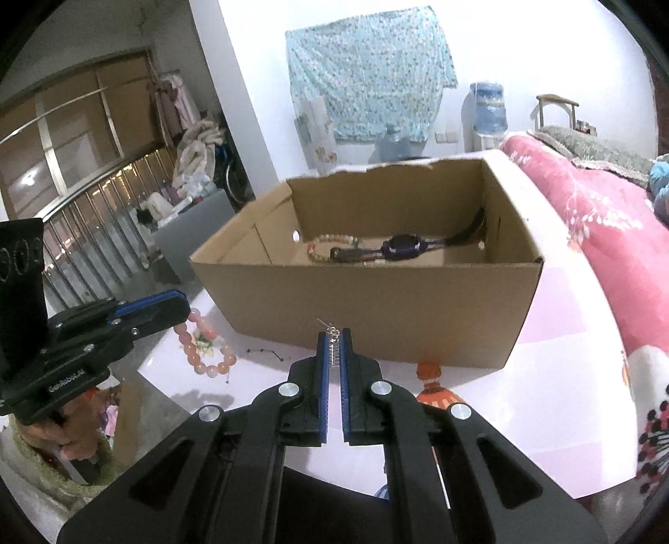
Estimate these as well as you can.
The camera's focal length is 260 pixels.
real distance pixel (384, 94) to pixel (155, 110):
7 ft.
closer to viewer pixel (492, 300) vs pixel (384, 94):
Pixel (492, 300).
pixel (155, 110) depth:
5 ft.
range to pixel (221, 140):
6 ft.
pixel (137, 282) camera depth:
6 ft.
